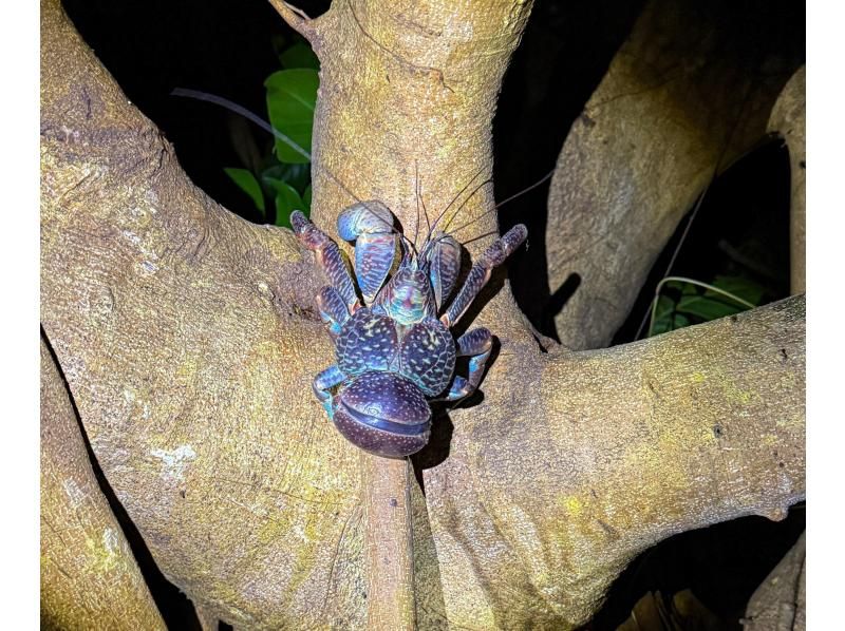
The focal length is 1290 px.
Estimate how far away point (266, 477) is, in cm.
130.5
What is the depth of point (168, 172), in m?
1.285
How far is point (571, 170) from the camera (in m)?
1.777
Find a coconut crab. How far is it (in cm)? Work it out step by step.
Position in the image: (396, 327)
Edges: (392, 213), (392, 456)
Span in the image = 456 - 213 = 243 px
Physical span: about 25.0 cm
Distance = focal length * physical span / span in the image = 1290 * 25.0 / 243 = 132.7 cm
